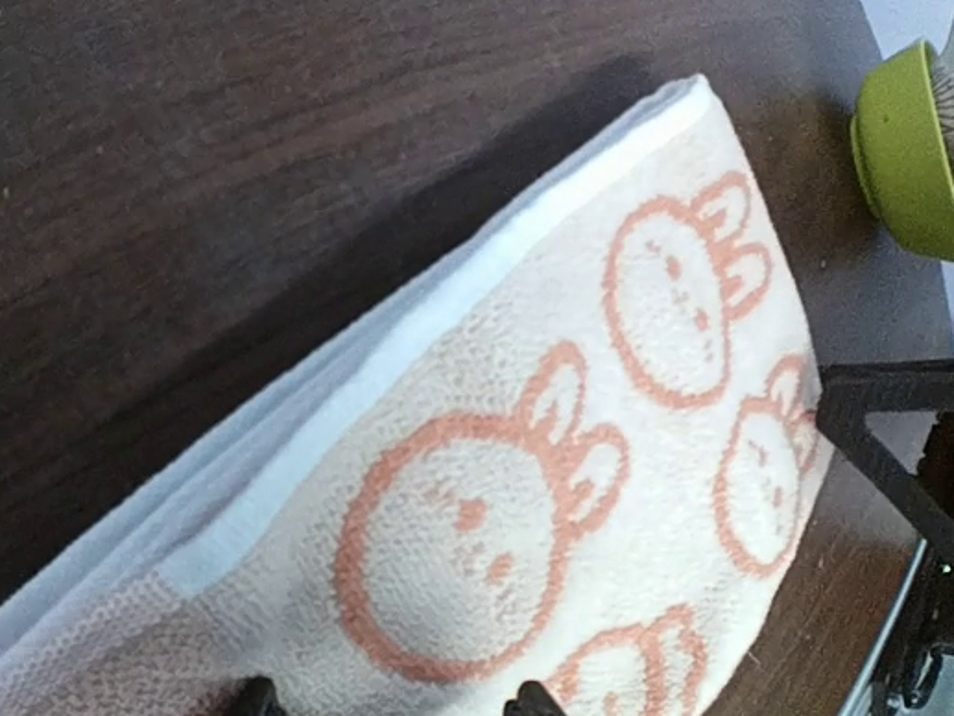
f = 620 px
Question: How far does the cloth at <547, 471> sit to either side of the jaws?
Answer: 2.7 cm right.

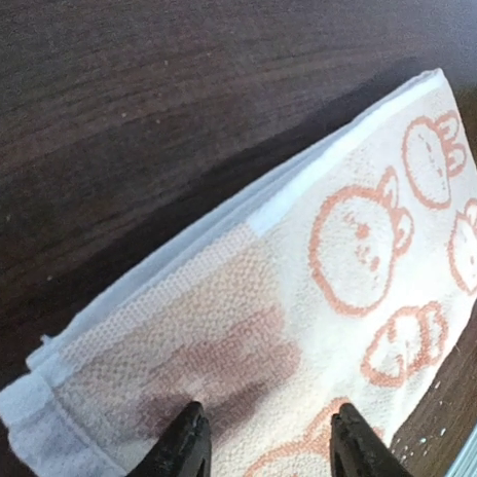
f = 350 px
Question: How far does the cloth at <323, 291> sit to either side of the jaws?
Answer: 1.8 cm right.

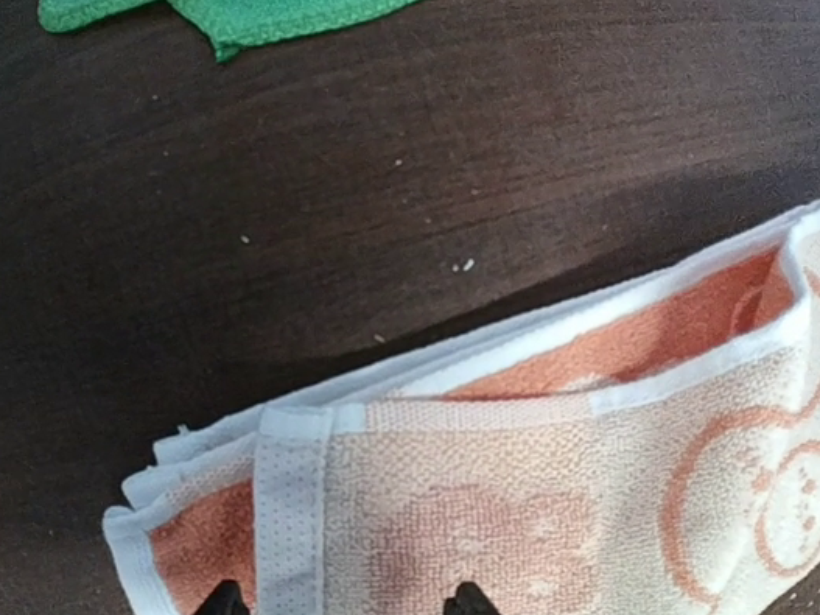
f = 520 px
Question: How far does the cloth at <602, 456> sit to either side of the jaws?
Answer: 6.3 cm right.

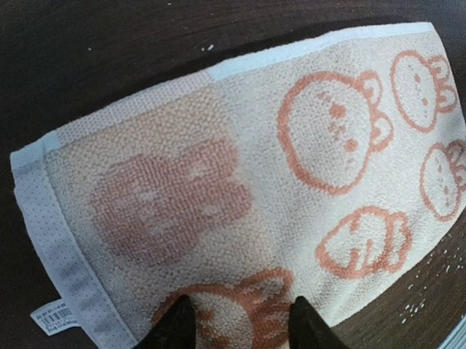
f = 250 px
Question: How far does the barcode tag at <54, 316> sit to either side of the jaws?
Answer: 9.1 cm left.

